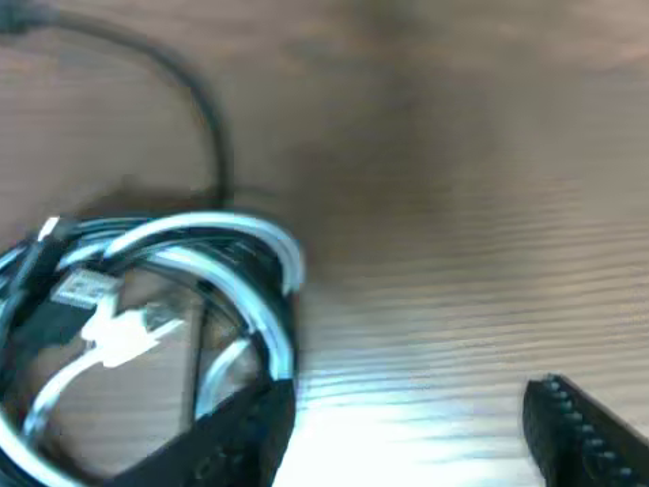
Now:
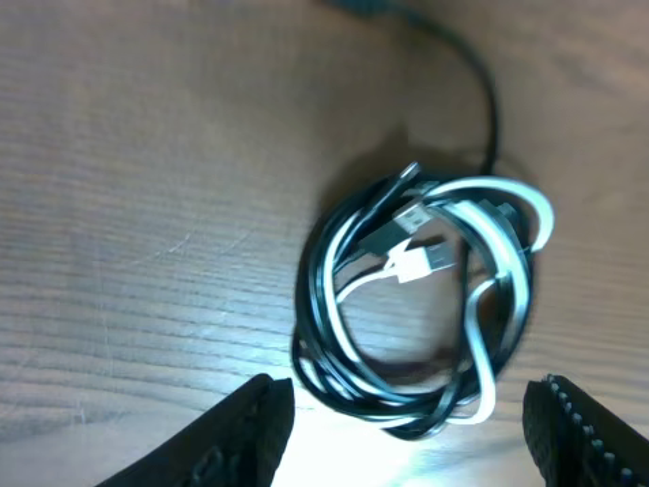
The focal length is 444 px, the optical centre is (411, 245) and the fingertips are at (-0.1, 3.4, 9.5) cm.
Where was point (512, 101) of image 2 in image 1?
[241, 107]
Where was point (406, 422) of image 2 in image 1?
out of view
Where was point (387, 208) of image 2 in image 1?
[41, 286]
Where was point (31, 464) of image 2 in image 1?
out of view
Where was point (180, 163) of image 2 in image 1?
out of view
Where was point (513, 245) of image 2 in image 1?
[255, 290]
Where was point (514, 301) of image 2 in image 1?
[273, 363]
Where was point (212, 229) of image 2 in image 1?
out of view
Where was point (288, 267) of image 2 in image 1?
out of view
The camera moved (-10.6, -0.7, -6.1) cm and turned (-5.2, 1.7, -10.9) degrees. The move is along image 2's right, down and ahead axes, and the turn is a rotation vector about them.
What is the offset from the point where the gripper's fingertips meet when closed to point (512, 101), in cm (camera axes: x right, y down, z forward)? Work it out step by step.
Match in image 1: (241, 107)
Lens distortion: small
Corrected for the turn = (241, 107) rotated by (5.2, -1.7, 10.9) degrees = (254, 27)
Shift in x = 254 − 512 = -258 px
Pixels from centre = 254 − 411 = -157 px
Depth = (focal length × move right − pixels from centre × move ahead) ÷ shift = (444 × (-10.6) − (-157) × (-6.1)) ÷ (-258) = (-4706.4 − 957.7) ÷ (-258) = -5664.1 ÷ (-258) = 22.0 cm
Right of the camera = (x − centre x) × depth ÷ focal length = (512 − 411) × 22.0 ÷ 444 = 5.0 cm
Down from the camera = (y − centre y) × depth ÷ focal length = (101 − 245) × 22.0 ÷ 444 = -7.1 cm
Offset = (right, down, depth) − fingertips = (5.0, -7.1, 22.0) − (-0.1, 3.4, 9.5) = (5.1, -10.5, 12.5) cm
Is that point where the fingertips would close? no
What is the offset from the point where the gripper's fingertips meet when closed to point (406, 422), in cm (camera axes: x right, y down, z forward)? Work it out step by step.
Match in image 1: out of view, so can't triangulate
Depth by eye ≈ 21.1 cm
Right of the camera = (x − centre x) × depth ÷ focal length = (406 − 411) × 21.1 ÷ 444 = -0.2 cm
Down from the camera = (y − centre y) × depth ÷ focal length = (422 − 245) × 21.1 ÷ 444 = 8.4 cm
Offset = (right, down, depth) − fingertips = (-0.2, 8.4, 21.1) − (-0.1, 3.4, 9.5) = (-0.1, 5.0, 11.6) cm
Is that point where the fingertips would close? no
